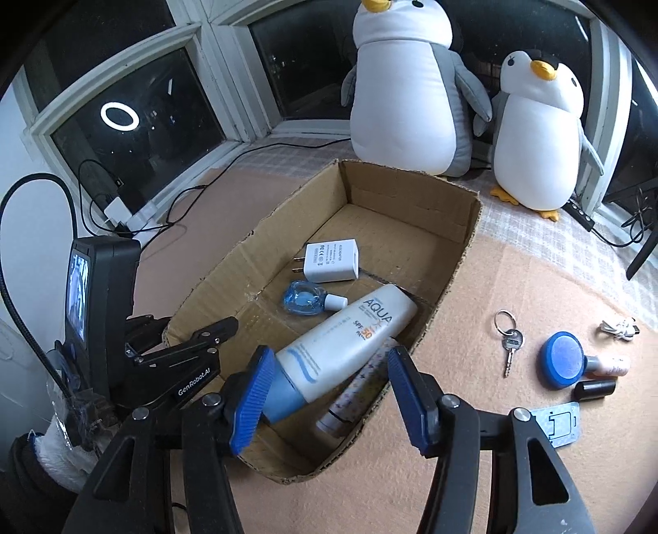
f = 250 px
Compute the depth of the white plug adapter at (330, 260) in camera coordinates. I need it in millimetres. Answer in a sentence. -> In camera coordinates, the white plug adapter at (330, 260) has a depth of 227 millimetres.
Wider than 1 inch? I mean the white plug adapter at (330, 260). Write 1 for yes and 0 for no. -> 1
